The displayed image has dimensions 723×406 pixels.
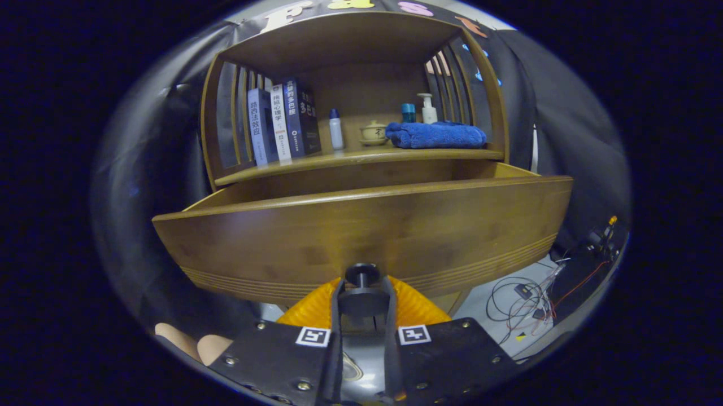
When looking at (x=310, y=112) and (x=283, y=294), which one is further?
(x=310, y=112)

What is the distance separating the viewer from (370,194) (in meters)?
0.12

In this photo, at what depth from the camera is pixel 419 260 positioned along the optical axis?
0.466 ft

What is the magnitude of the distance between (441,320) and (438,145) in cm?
30.2

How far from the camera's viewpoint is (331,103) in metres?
0.51

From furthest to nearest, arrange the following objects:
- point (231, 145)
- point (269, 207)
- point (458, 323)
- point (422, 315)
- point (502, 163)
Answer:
point (231, 145)
point (502, 163)
point (269, 207)
point (422, 315)
point (458, 323)

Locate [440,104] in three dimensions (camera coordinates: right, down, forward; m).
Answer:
(0.218, -0.364, 0.432)

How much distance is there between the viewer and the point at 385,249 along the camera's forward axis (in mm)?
135

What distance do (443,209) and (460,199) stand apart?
15mm

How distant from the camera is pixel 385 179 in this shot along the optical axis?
0.40 m

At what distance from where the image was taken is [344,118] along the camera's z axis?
1.748 ft

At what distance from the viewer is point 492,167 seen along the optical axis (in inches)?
10.36

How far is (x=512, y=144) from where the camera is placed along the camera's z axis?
60.0 cm

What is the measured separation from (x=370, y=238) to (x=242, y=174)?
10.83 inches

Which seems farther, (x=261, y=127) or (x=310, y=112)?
(x=310, y=112)

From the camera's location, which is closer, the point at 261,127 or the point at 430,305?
the point at 430,305

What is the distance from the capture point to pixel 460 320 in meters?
0.07

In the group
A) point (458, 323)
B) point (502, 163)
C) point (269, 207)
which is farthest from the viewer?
point (502, 163)

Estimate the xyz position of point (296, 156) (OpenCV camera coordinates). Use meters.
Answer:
(-0.180, -0.158, 0.430)

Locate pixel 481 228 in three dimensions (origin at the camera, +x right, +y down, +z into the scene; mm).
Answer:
(96, 18, 134)

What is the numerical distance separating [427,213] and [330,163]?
183 mm

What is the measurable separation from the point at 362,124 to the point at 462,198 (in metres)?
0.53

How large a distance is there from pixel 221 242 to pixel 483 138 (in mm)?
432
